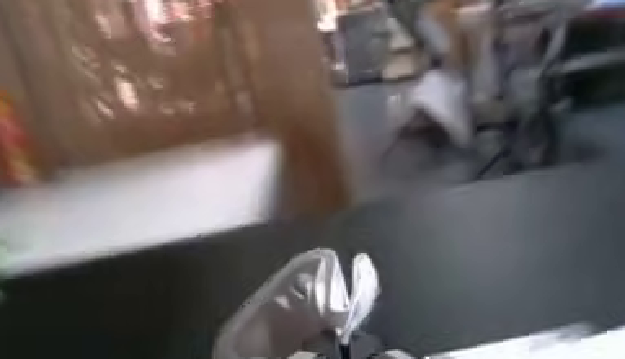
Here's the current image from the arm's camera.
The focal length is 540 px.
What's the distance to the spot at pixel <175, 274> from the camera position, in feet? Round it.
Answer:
around 2 feet
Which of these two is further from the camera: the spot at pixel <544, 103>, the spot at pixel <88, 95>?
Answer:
the spot at pixel <544, 103>
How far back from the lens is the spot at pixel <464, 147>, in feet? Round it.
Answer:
around 11 feet
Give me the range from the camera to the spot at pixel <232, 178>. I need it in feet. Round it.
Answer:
around 3 feet
